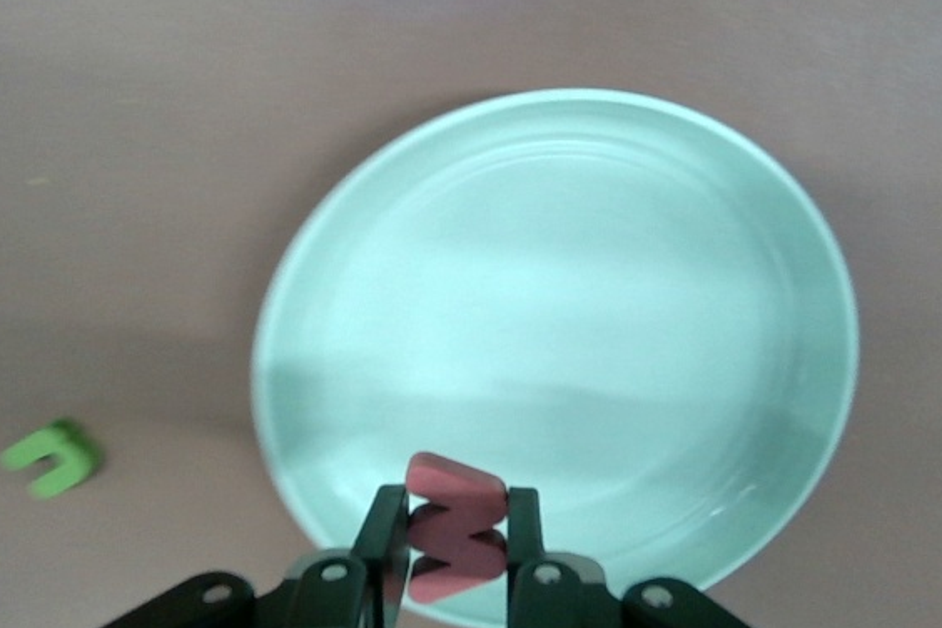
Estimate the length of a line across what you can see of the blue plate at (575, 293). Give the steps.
Real span ≈ 19.2 cm
Edges: (271, 287), (853, 378)
Span in the image = √((853 − 271)² + (378 − 287)²) = 589 px
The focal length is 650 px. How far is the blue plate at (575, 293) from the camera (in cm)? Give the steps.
Distance = focal length × real span ÷ span in the image = 650 × 19.2 ÷ 589 = 21.2 cm
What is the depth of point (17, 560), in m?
0.25
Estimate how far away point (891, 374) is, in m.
0.25
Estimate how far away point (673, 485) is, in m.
0.25
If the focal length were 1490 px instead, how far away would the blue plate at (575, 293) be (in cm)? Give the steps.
Distance = focal length × real span ÷ span in the image = 1490 × 19.2 ÷ 589 = 48.6 cm
